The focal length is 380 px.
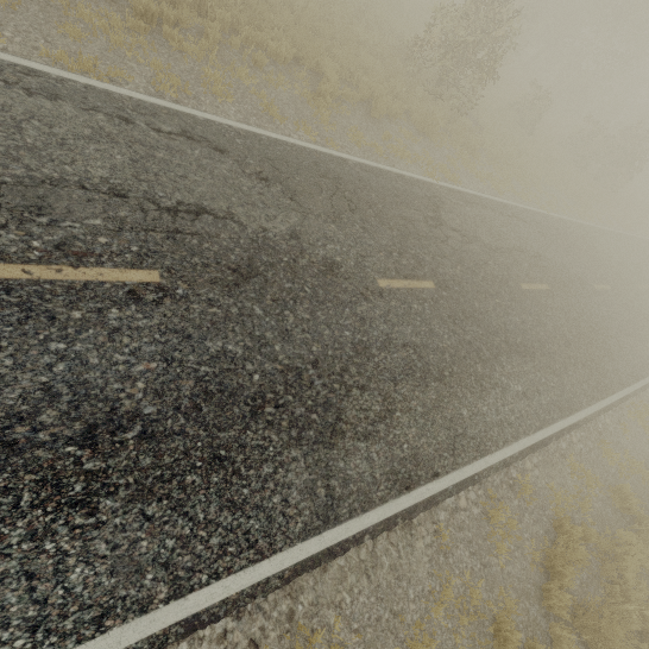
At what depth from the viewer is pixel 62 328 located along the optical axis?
3.89 meters

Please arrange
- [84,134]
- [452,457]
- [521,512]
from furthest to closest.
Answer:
[521,512] → [452,457] → [84,134]

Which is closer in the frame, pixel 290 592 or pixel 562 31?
pixel 290 592

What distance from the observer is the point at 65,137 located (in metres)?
4.99

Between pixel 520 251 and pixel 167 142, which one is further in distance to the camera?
pixel 520 251

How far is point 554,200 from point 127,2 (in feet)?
59.6

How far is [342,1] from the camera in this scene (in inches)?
577

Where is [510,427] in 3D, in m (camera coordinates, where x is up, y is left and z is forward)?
(-2.07, -3.72, 7.88)

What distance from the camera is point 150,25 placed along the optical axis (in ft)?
24.6

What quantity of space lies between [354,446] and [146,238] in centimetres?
406

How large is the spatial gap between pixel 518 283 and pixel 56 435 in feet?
36.9

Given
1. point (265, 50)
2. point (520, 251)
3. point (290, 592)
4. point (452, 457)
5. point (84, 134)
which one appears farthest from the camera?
point (520, 251)

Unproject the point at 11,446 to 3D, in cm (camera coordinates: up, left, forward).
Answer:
(-110, 283, 326)

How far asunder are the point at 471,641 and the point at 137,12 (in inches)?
472

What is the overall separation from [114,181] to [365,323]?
4.39 meters

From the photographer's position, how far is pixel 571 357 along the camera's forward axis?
35.8 feet

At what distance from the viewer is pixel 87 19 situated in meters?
6.46

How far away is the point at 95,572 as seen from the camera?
3267mm

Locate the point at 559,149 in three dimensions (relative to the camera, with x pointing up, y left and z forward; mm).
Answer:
(9870, -13139, 22266)

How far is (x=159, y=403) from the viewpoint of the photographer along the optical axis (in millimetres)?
4146

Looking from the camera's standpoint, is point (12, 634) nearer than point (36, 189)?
Yes

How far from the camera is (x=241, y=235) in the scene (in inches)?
234

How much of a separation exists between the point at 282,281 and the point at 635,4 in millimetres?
31529
